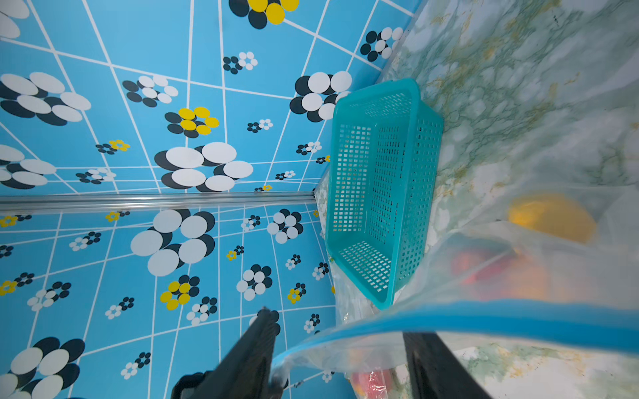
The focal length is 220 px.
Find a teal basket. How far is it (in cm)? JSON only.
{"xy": [387, 128], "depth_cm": 51.4}
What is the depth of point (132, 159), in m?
0.582
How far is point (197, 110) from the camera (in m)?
0.517
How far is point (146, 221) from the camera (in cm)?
69.9
